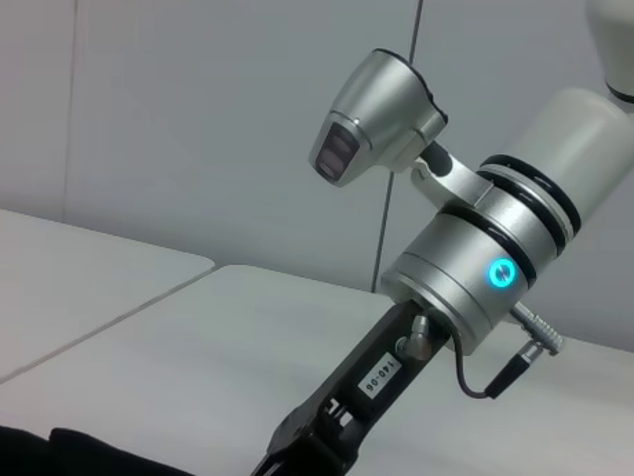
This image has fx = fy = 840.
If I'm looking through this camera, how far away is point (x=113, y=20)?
Close to 919 mm.

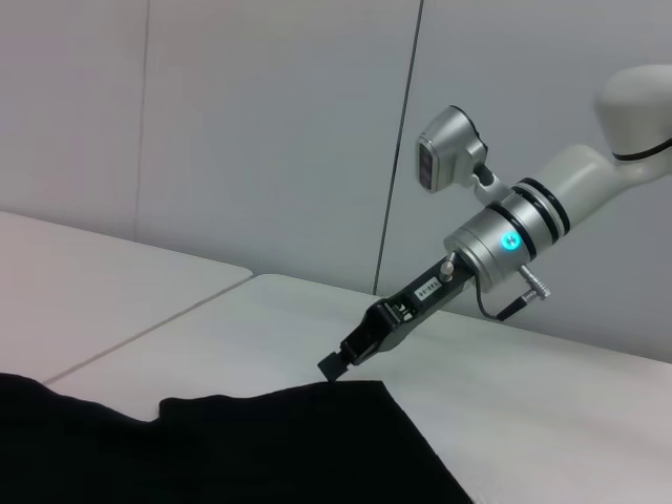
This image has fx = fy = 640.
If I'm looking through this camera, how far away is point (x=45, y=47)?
Close to 951 mm.

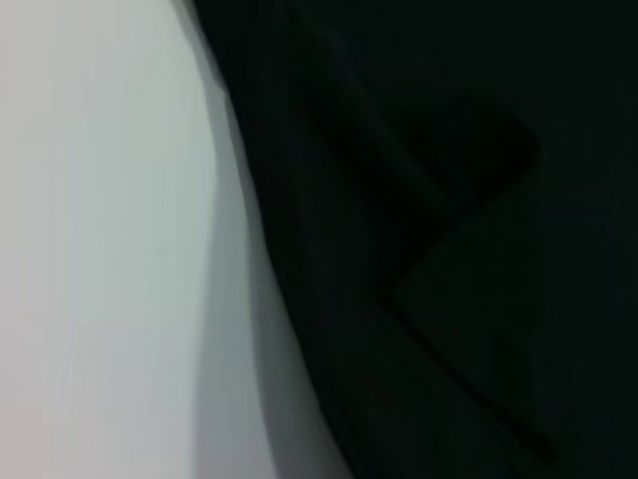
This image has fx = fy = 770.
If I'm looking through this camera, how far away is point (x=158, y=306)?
Close to 216 mm.

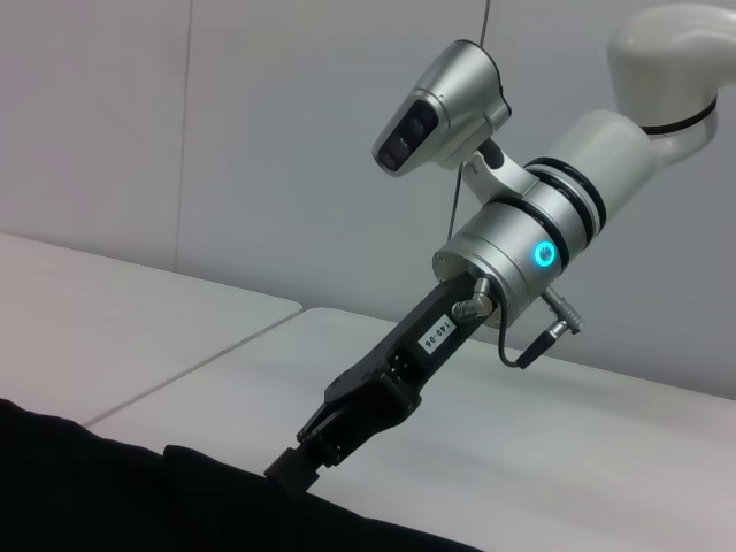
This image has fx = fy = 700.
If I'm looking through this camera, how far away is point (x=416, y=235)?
Close to 885 mm.

